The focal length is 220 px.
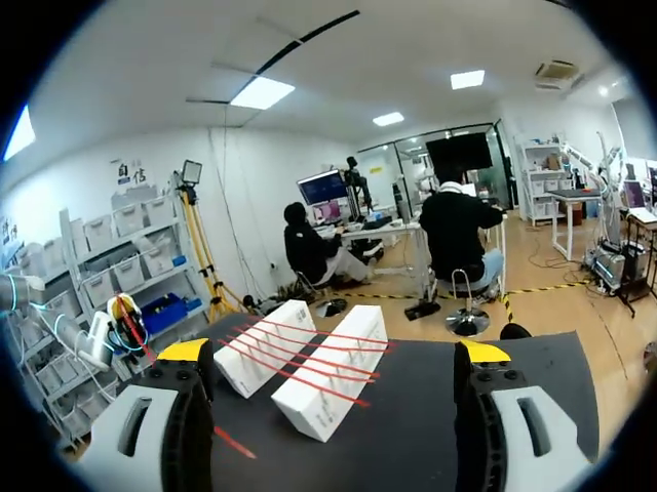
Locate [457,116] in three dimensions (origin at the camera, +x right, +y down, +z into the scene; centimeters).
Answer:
(313.0, -342.2, 406.2)

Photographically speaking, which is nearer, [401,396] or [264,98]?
[401,396]

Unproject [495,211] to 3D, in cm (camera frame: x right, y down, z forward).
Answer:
(105.4, -25.6, 111.5)

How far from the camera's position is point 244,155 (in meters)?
2.85

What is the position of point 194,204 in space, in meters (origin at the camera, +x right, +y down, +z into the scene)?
(-1.440, -0.478, 1.867)

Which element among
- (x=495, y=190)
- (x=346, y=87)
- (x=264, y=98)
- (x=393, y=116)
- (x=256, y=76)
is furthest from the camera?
(x=495, y=190)

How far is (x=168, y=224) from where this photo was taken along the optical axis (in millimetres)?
1489

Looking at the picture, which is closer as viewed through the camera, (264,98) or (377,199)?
(264,98)

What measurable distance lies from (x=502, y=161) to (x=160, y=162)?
689.8 centimetres

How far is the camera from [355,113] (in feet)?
11.48

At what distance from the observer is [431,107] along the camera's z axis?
3.45 m

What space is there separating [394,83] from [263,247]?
125.07 inches

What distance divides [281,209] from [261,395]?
3289 millimetres

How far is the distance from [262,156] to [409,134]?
4.13 m

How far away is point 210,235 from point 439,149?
270.8 cm

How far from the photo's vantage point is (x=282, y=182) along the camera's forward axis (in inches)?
138.05

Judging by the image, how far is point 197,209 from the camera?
211.2 centimetres

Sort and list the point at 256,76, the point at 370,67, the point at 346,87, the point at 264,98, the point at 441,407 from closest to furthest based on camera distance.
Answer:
1. the point at 441,407
2. the point at 256,76
3. the point at 370,67
4. the point at 264,98
5. the point at 346,87

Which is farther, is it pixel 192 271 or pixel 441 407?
pixel 192 271

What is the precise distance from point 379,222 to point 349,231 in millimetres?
329

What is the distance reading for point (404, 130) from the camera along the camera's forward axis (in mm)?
5083

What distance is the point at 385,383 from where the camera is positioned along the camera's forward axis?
354 mm

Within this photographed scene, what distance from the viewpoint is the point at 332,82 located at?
2.20 metres
